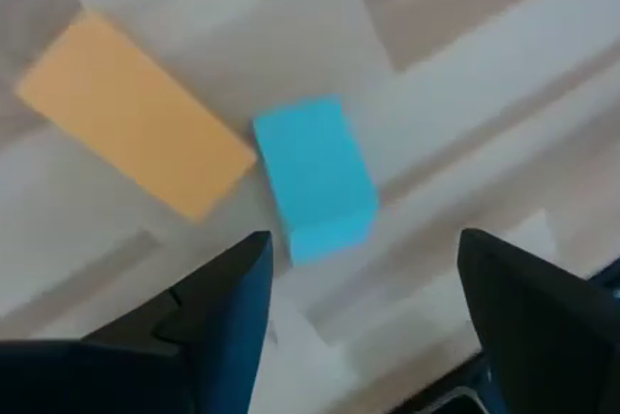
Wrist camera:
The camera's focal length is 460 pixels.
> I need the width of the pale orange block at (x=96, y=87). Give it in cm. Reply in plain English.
2.9 cm wide.
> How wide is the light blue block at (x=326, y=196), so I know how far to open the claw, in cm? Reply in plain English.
Looks like 2.9 cm.
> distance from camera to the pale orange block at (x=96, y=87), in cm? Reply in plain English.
Its depth is about 12.0 cm.
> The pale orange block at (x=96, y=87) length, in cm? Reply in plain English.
Approximately 5.9 cm.
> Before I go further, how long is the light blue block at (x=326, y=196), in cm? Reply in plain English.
Roughly 4.9 cm at its longest.
